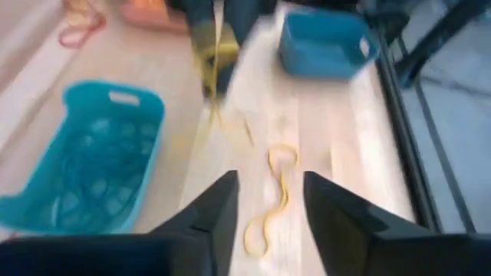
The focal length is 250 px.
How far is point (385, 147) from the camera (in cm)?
38.1
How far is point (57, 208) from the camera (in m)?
0.242
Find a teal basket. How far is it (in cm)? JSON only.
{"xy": [80, 198], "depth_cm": 25.1}
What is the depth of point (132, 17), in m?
0.391
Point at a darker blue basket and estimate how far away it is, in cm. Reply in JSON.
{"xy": [327, 45], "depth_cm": 46.7}
